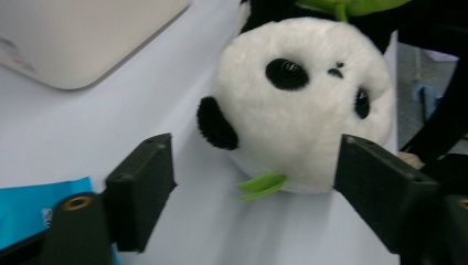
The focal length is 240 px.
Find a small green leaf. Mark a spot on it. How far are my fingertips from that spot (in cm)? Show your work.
Where the fingertips would meet: at (254, 148), depth ≈ 11.4 cm
Small green leaf: at (264, 184), depth ≈ 15.1 cm
Forward = object depth − fingertip depth = 15.1 − 11.4 = 3.7 cm
Right of the fingertips ≈ 0.9 cm
Down from the fingertips ≈ 2.6 cm
Total distance = √(forward² + right² + down²) = √(3.7² + 0.9² + 2.6²) = 4.6 cm
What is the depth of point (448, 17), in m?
0.360
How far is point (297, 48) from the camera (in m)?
0.146
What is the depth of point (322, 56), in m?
0.140
